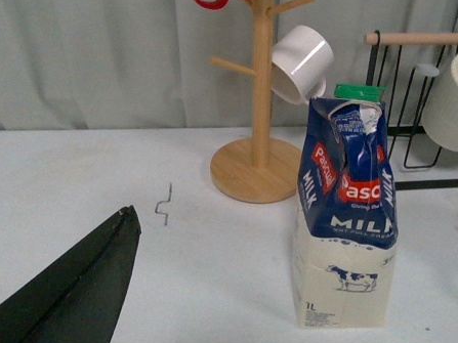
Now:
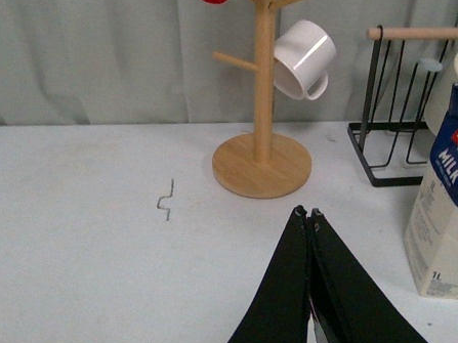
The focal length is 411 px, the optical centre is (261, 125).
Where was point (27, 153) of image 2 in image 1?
[25, 157]
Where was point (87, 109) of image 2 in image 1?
[86, 114]
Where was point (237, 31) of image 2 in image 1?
[235, 36]
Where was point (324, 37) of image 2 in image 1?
[321, 42]
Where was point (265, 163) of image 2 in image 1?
[263, 167]
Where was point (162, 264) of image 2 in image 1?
[160, 269]
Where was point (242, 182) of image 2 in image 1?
[240, 187]
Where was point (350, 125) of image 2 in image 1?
hidden
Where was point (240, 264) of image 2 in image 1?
[238, 269]
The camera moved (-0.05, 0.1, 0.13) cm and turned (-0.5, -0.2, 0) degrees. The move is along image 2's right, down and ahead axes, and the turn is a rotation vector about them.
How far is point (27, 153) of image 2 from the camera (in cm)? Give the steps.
Match in image 1: (25, 157)
Lens distortion: small
Corrected for the turn = (25, 157) rotated by (0.5, 0.2, 0) degrees = (27, 153)
Shift in x = 27 - 27 = 0 px, too small to triangulate
Depth by eye ≈ 54.4 cm
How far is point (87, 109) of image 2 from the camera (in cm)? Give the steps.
Match in image 1: (86, 114)
Lens distortion: small
Corrected for the turn = (86, 114) rotated by (0.5, 0.2, 0) degrees = (88, 110)
Shift in x = 88 - 87 = 1 px, too small to triangulate
Depth by eye ≈ 57.9 cm
